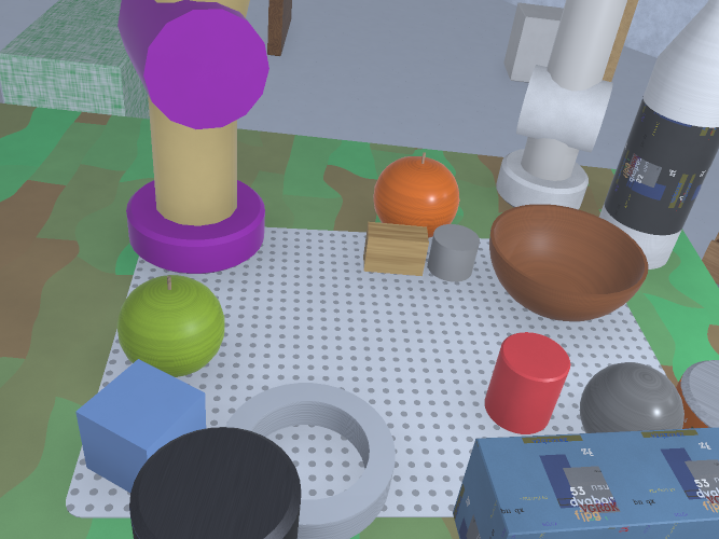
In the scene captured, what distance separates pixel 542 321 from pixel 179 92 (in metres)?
0.342

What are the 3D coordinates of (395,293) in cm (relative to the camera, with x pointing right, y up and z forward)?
(3.0, -2.1, 61.2)

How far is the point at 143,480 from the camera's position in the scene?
31.4 cm

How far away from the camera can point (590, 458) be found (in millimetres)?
397

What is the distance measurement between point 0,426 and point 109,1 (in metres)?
1.480

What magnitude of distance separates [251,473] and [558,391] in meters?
0.244

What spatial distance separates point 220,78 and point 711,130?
40.5 cm

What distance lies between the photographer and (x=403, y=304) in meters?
0.602

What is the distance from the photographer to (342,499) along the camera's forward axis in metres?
0.416

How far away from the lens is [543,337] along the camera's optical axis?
1.643 feet

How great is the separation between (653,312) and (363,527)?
350mm

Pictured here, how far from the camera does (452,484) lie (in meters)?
0.461

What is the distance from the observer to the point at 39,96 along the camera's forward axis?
1.448 meters

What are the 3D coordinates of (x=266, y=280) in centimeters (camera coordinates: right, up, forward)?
(-7.8, -1.0, 60.7)

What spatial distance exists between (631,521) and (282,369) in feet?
0.853

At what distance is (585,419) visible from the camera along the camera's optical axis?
477mm

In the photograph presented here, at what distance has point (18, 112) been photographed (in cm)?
79.7

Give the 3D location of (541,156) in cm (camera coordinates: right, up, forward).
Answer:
(18.5, 11.4, 72.2)
